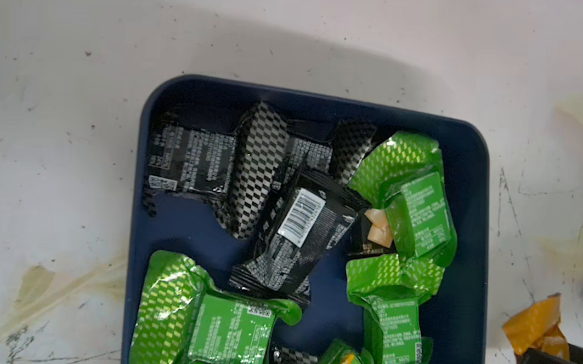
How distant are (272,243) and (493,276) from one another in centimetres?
19.3

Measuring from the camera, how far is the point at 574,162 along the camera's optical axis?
32.0 centimetres

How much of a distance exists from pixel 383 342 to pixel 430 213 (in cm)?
7.9

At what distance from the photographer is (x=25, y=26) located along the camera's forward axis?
0.185m

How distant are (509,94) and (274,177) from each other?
0.709 feet

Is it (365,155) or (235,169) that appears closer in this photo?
(235,169)

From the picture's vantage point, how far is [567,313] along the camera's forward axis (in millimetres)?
312

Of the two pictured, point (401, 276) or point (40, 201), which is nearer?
point (40, 201)

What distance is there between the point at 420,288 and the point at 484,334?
40mm

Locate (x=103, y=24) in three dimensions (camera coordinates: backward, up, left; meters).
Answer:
(-0.197, 0.078, 0.100)

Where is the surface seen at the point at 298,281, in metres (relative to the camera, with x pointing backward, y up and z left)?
(-0.206, -0.052, -0.004)

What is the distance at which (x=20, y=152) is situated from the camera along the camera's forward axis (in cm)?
18.3

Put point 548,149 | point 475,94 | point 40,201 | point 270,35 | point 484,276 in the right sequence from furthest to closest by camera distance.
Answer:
1. point 548,149
2. point 475,94
3. point 270,35
4. point 484,276
5. point 40,201

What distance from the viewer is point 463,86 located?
280mm

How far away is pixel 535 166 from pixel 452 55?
115 mm

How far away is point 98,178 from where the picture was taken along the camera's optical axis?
0.194m

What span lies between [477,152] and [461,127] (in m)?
0.020

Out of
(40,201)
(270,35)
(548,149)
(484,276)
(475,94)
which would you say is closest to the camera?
(40,201)

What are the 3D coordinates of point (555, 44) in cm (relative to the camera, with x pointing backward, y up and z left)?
(-31.6, 11.1, -22.7)

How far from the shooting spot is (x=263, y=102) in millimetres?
194

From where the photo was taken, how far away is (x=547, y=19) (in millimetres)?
313

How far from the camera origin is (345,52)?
9.69 inches

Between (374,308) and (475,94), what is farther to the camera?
(475,94)
